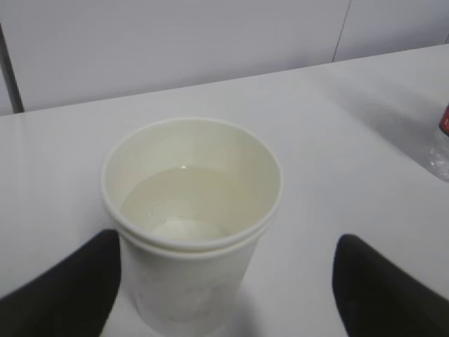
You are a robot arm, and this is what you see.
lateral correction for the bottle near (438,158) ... Right
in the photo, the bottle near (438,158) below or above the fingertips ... Above
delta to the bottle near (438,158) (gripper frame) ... 19.9 cm right, then 4.7 cm down, then 20.7 cm forward
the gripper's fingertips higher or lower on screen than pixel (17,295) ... Higher
